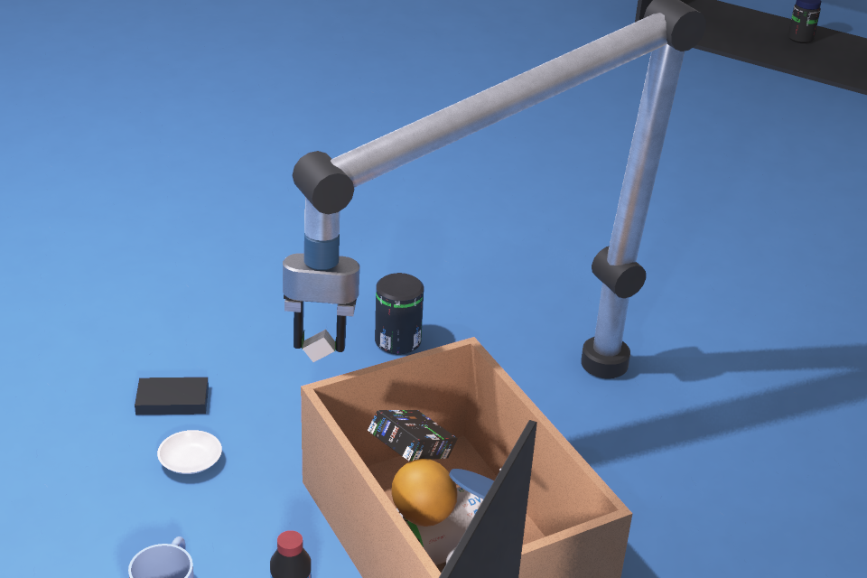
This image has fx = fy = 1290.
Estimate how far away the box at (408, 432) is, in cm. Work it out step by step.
Real size ~ 11.0 cm
Edges: (377, 410), (445, 458)
Size in the image = sqrt((445 - 377)**2 + (458 - 410)**2) = 83 px
Depth = focal length * real size / size in the image = 1290 * 11.0 / 83 = 171.0 cm
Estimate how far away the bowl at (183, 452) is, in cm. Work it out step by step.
Real size ~ 8.7 cm
Edges: (157, 452), (220, 452)
Size in the image = 220 - 157 = 63 px
Depth = focal length * real size / size in the image = 1290 * 8.7 / 63 = 178.1 cm
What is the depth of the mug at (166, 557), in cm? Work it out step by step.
Real size ~ 6.6 cm
Edges: (134, 557), (190, 557)
Size in the image = 190 - 134 = 56 px
Depth = focal length * real size / size in the image = 1290 * 6.6 / 56 = 152.0 cm
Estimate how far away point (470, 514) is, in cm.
162.6
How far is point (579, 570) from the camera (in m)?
1.522
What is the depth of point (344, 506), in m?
1.633
